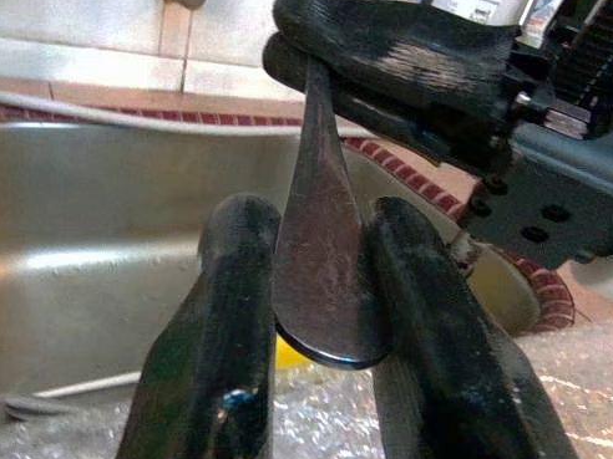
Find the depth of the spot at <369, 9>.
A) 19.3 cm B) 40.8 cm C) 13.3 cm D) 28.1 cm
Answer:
C)
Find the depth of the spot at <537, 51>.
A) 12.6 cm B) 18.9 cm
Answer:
A)
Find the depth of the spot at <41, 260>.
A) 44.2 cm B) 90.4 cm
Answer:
A)
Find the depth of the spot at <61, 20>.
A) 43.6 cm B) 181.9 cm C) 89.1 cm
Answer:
A)
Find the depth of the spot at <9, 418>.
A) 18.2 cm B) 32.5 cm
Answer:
B)
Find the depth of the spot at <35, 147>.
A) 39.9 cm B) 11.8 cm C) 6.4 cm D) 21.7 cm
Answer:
A)
